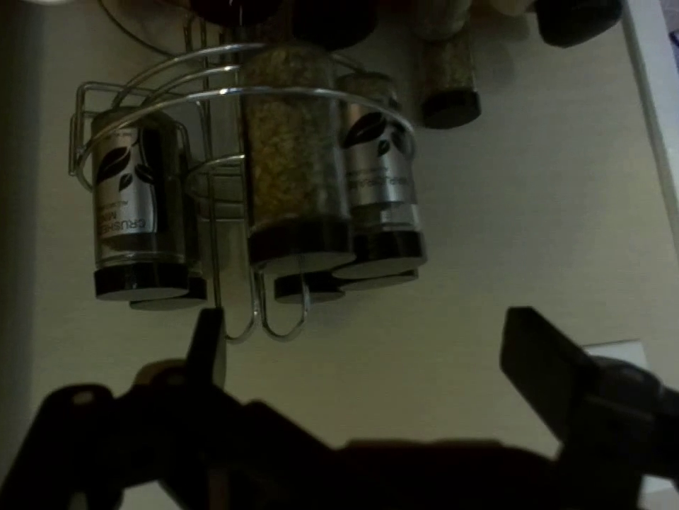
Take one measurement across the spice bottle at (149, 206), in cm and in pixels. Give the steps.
Real size ≈ 4.2 cm
Edges: (93, 211), (181, 204)
Size in pixels = sqrt((181 - 93)^2 + (211 - 204)^2) = 88 px
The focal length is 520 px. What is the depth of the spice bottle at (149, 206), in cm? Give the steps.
Distance from the camera = focal length * real size / size in pixels = 520 * 4.2 / 88 = 24.8 cm
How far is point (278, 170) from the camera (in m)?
0.21
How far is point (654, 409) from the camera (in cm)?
10.2
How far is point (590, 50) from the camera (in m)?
0.48
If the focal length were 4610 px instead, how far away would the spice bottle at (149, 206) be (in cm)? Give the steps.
Distance from the camera = focal length * real size / size in pixels = 4610 * 4.2 / 88 = 220.0 cm
